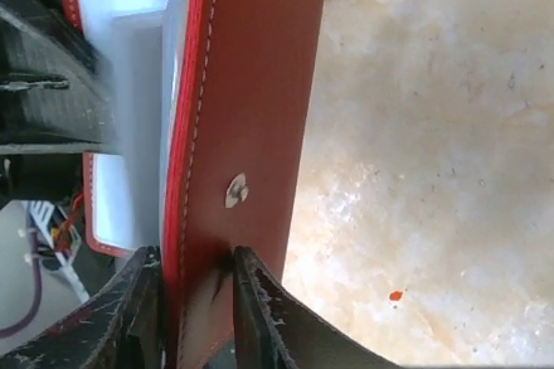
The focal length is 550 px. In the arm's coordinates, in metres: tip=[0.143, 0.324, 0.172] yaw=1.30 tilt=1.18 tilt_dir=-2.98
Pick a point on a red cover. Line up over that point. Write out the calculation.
Red cover: pixel (256, 1)
Where the gripper would land: (434, 255)
Gap right in the image ~ 0.035 m (measured parallel to the ground, though from here the point appears left of the landing spot)
Gap up in the image ~ 0.056 m
Image right, in the arm's axes = (cos(yaw), sin(yaw)) = (cos(1.30), sin(1.30)) = (0.267, 0.964)
Image up, in the arm's axes = (-sin(yaw), cos(yaw)) = (-0.964, 0.267)
Move = gap right * image right + gap up * image up = 0.035 * (0.267, 0.964) + 0.056 * (-0.964, 0.267) = (-0.045, 0.049) m
New position = tip + move = (0.143, 0.324) + (-0.045, 0.049) = (0.098, 0.373) m
Distance to move = sqrt((-0.045)**2 + 0.049**2) = 0.067 m
Already lined up (within 0.02 m)? 0.067 >= 0.02, so no
